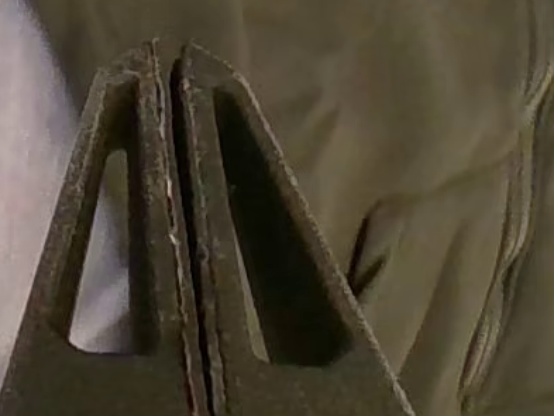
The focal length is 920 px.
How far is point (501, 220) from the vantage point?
1.417ft

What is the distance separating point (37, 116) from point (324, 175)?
11.7 cm

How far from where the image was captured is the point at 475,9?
382 millimetres

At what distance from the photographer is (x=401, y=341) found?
412 millimetres

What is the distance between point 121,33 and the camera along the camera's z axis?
263 millimetres

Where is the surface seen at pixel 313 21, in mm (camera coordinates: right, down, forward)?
(12, -65, 325)

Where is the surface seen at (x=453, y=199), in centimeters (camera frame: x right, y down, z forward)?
(6.9, -0.5, 40.2)

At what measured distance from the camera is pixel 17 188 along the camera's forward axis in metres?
0.274

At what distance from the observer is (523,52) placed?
40.6cm

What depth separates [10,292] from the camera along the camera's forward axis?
28.5cm

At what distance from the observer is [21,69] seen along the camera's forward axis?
0.866 feet

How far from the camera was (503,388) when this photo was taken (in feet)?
1.629

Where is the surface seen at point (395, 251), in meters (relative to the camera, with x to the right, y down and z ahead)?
(0.044, 0.016, 0.386)
